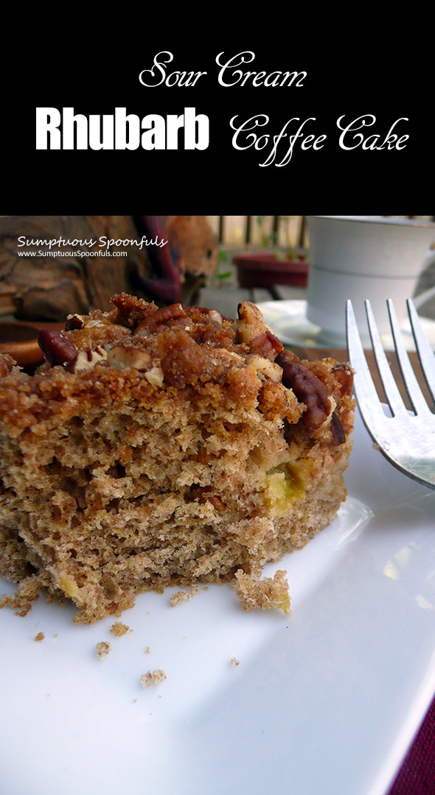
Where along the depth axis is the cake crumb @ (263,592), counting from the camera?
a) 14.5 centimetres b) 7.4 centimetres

a) 14.5 centimetres

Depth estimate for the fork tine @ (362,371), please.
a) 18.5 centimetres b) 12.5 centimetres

a) 18.5 centimetres

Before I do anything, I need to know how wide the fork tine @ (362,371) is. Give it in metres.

0.004 metres.

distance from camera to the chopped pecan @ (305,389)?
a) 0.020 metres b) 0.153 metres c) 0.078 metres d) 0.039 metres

b) 0.153 metres

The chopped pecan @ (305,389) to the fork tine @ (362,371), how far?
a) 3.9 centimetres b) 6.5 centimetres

a) 3.9 centimetres

